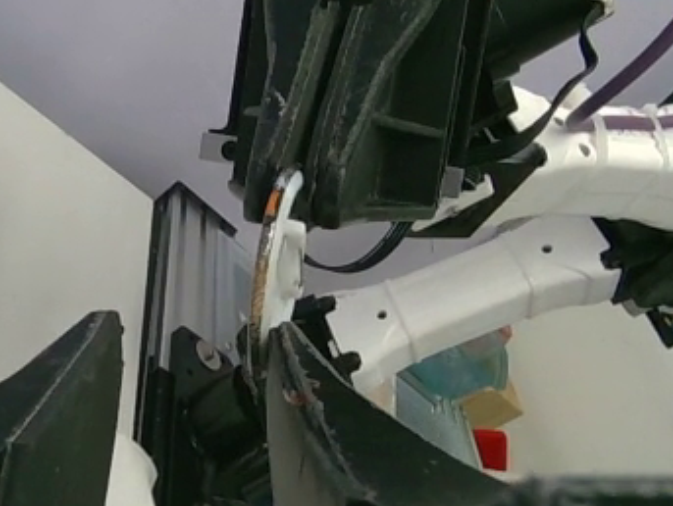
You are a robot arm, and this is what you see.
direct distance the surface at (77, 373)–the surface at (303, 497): 4.1 centimeters
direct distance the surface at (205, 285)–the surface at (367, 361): 26.2 centimeters
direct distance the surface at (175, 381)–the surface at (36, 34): 35.5 centimeters
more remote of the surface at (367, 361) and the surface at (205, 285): the surface at (205, 285)
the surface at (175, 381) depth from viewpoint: 61.4 centimeters
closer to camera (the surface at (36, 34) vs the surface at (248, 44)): the surface at (248, 44)
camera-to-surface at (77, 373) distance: 10.8 centimeters
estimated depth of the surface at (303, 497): 8.7 centimeters
